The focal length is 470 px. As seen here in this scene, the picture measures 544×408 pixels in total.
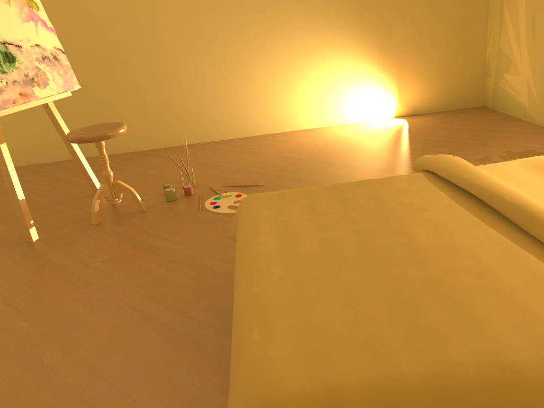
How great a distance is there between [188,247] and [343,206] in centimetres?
109

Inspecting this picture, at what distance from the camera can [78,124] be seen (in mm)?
4433

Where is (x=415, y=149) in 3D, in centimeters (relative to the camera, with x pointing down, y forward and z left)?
(-41, 355, -108)

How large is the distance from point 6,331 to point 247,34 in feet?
10.6

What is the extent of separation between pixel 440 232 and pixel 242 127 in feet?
11.2

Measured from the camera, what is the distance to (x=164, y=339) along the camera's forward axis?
1716mm

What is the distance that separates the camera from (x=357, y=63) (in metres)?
4.39

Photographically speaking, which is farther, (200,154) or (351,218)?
(200,154)

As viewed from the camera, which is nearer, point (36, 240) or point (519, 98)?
point (36, 240)

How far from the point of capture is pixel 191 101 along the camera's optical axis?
4419 mm

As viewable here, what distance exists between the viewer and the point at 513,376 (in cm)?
82

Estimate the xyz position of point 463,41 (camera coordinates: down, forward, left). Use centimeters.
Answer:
(-151, 437, -178)

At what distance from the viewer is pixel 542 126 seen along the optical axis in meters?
3.70

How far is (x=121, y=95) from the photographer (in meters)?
4.37

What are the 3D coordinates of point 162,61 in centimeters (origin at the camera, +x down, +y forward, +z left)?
(-130, 428, 99)

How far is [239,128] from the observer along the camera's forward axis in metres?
4.54

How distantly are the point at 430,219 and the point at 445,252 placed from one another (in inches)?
8.2

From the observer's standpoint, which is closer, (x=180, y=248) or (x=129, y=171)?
(x=180, y=248)

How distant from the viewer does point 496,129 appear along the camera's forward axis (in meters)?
3.77

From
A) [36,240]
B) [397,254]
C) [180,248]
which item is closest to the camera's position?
[397,254]

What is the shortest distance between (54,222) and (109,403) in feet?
6.06

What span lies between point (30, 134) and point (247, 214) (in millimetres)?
3635

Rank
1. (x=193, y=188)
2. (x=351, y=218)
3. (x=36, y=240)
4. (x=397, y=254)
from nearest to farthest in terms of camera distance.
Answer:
(x=397, y=254), (x=351, y=218), (x=36, y=240), (x=193, y=188)
